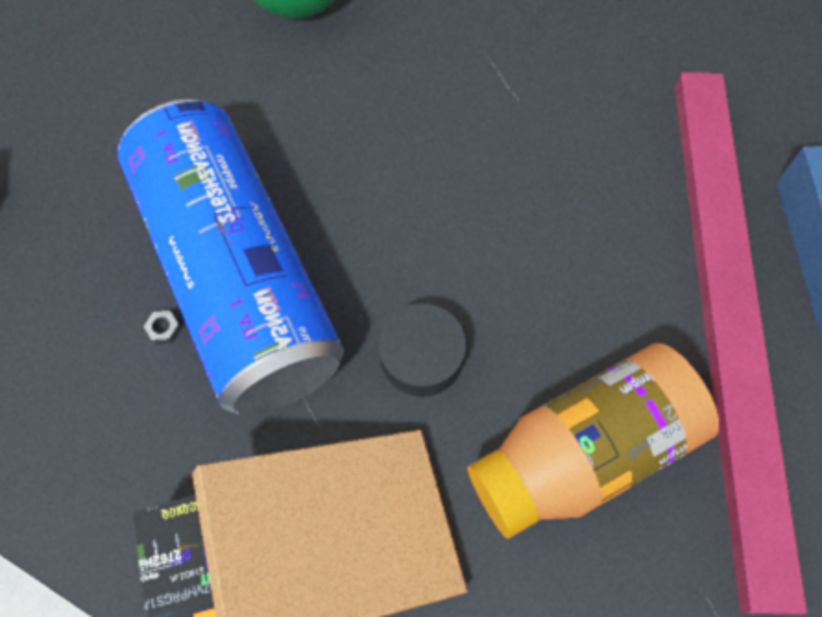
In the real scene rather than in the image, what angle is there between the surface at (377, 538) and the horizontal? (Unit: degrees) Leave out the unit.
26

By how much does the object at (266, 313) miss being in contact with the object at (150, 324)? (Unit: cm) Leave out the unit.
1.1

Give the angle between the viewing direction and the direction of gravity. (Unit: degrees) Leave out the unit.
22

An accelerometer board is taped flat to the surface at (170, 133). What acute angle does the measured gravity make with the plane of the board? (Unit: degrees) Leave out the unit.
90

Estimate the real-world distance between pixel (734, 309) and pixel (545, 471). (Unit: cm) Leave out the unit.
11.9

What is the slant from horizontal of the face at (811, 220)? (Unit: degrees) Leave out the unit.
90

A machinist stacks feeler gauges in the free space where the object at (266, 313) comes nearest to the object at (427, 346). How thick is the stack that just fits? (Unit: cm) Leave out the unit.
1.5

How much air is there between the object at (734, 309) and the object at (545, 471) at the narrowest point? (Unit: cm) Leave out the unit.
1.0

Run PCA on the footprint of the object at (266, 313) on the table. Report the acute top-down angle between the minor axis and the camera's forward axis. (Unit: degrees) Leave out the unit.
63

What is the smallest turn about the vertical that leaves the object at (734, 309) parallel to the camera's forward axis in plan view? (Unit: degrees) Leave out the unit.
4

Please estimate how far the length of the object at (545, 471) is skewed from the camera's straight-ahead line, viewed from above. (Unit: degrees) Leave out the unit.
63

